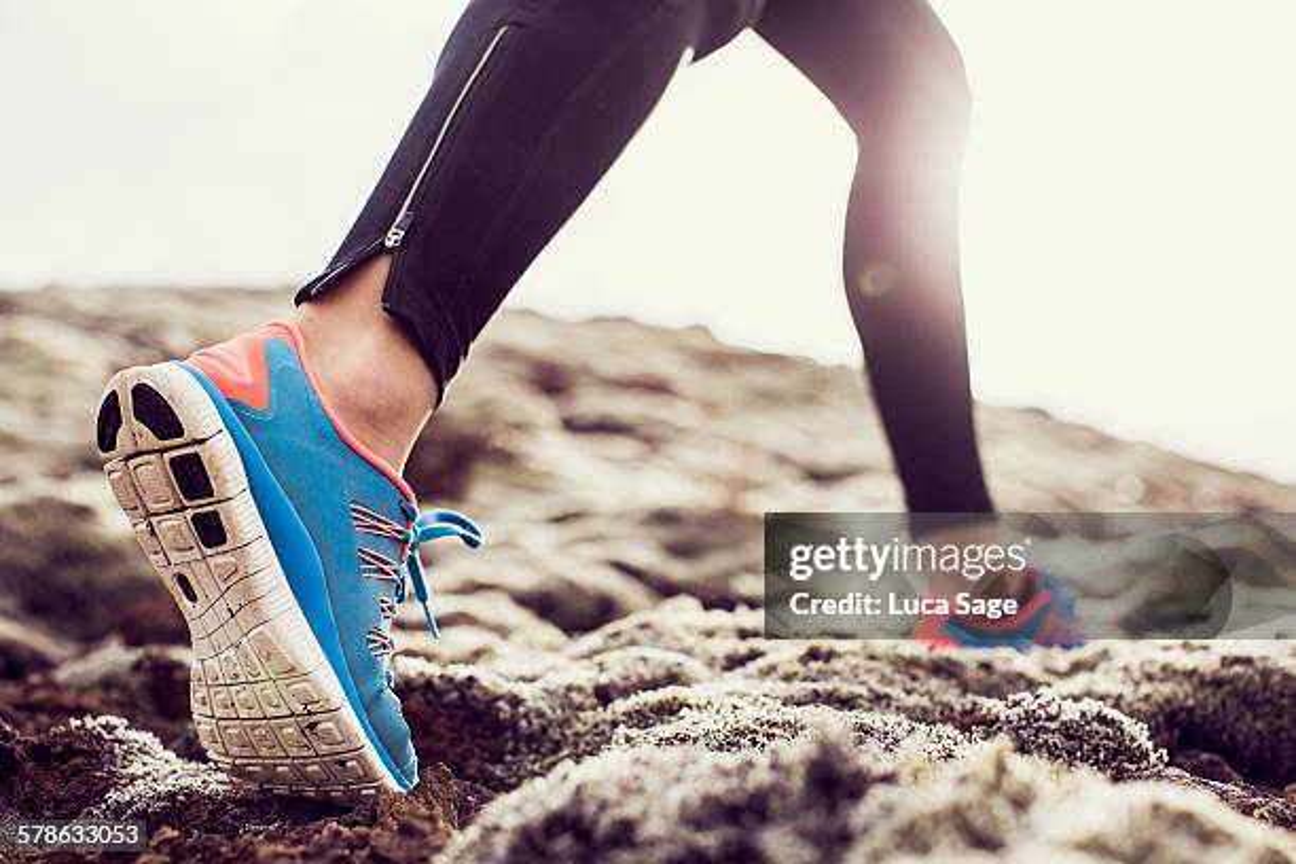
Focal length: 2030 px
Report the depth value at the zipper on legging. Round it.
approx. 1.1 m

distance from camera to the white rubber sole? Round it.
approx. 1.1 m

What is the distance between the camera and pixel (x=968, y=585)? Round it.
approx. 1.6 m

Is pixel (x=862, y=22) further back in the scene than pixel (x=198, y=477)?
yes

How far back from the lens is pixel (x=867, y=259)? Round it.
approx. 1.6 m

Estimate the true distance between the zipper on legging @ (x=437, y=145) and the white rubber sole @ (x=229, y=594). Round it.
approx. 0.3 m

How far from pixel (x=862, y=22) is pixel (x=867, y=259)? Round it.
approx. 0.2 m

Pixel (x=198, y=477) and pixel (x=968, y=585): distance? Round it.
approx. 0.7 m

